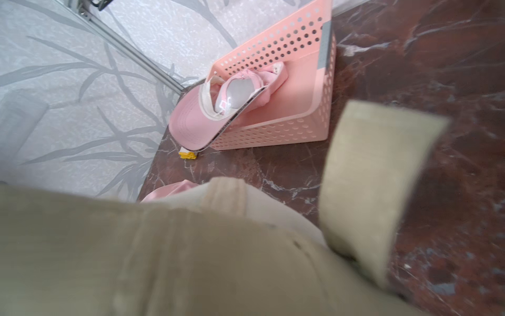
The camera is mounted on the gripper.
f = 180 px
Q: tool tip to the basket near (273,131), distance please
Use mm.
A: about 211 mm
Q: The cap near (191,260), left or right of the fingertips, and how much? Use mm.
A: left 18 mm
Q: The cap near (191,260) — depth? Use mm.
A: about 57 mm
